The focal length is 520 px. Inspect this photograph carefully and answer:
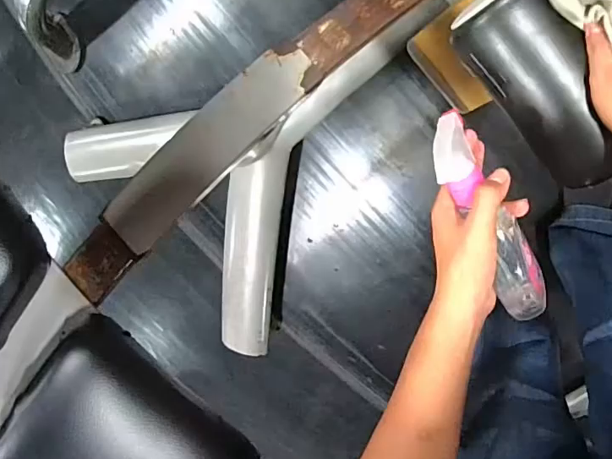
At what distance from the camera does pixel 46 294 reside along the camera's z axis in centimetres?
45.5

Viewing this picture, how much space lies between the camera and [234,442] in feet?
1.525

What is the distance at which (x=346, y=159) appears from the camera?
1.048 m

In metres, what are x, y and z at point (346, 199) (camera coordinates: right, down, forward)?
(0.085, -0.062, 1.079)

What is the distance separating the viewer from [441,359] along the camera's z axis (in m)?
0.377

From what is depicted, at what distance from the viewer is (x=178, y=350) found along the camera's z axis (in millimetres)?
1442

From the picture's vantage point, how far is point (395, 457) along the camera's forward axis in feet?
1.170

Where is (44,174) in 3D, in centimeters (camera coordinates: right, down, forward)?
(-77.6, -14.3, 136.0)

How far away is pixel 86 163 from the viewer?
114.8 centimetres

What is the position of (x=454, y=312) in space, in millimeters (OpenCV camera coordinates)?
(113, 65, 386)

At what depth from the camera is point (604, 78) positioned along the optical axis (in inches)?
14.21

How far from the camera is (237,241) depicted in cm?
111.6

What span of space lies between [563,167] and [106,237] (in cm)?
44.0
